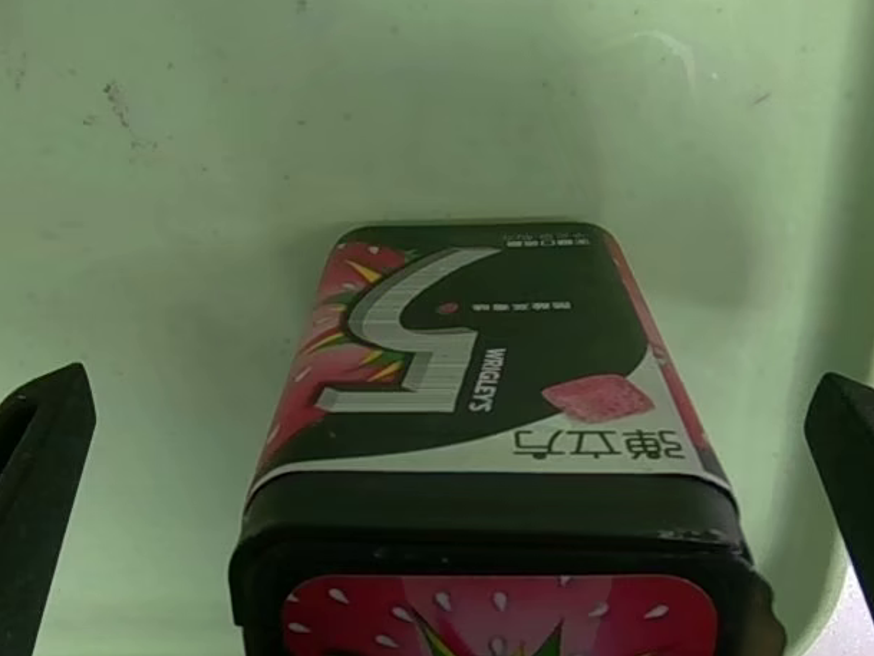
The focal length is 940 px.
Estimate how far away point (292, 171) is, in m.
0.14
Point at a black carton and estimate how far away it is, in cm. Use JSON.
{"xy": [494, 556], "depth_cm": 7.0}
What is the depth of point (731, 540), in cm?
7.0
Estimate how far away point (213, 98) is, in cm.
13.5
